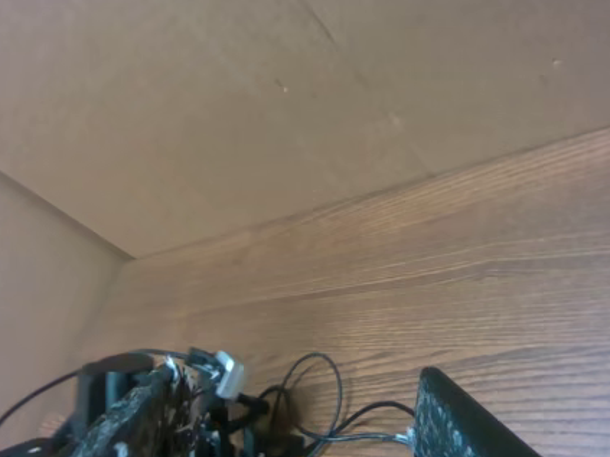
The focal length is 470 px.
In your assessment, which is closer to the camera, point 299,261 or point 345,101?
point 345,101

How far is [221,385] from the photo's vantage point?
0.491 meters

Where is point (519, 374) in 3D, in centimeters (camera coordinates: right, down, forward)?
(20.3, 13.7, 44.1)

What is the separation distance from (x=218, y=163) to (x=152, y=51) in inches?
8.41

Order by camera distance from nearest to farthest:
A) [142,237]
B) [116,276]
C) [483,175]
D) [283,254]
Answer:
1. [483,175]
2. [283,254]
3. [142,237]
4. [116,276]

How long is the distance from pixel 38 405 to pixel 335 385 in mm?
789

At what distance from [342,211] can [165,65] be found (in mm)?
336

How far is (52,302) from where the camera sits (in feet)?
3.536

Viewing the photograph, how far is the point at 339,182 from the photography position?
721 millimetres

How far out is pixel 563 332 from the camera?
436 mm

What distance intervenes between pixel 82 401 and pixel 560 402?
428 mm

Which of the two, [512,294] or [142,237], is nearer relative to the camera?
[512,294]

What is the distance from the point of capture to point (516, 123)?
1.788ft

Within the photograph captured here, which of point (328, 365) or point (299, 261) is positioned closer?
point (328, 365)

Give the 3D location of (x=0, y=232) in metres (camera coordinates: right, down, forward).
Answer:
(-0.658, 0.009, 1.012)

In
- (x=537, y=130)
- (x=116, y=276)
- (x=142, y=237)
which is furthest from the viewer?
(x=116, y=276)

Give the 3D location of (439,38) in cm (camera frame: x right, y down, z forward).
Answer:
(14.0, -19.9, 48.2)

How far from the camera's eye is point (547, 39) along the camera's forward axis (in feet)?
1.490

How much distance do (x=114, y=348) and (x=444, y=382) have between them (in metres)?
1.016

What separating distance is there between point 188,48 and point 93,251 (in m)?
0.744

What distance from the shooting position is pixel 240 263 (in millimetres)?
852

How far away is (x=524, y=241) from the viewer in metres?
0.513

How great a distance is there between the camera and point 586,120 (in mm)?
517
